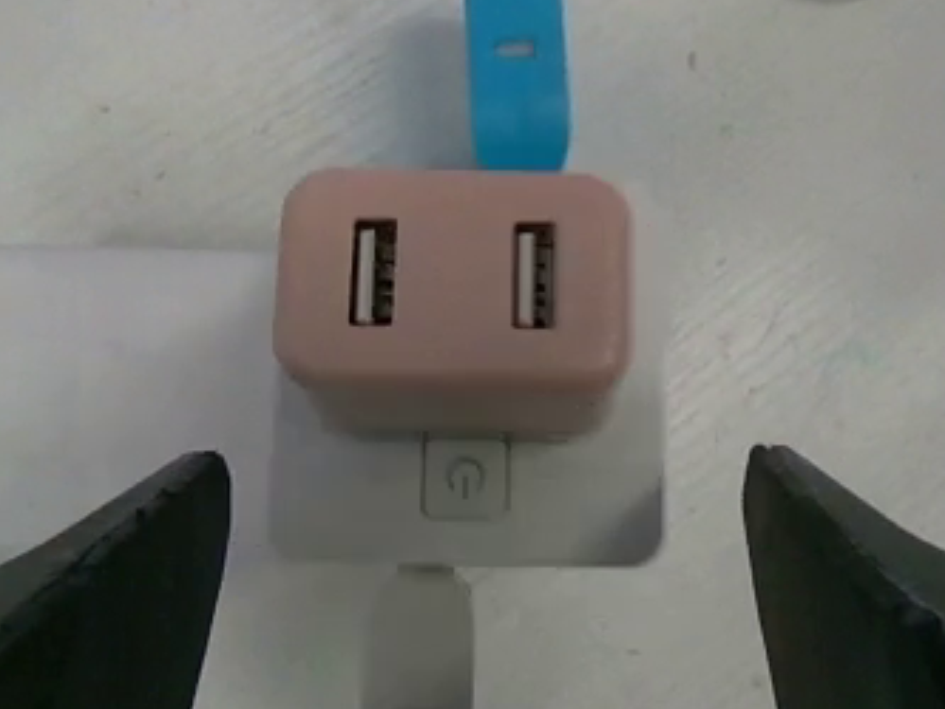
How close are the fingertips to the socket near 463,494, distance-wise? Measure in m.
0.015 metres
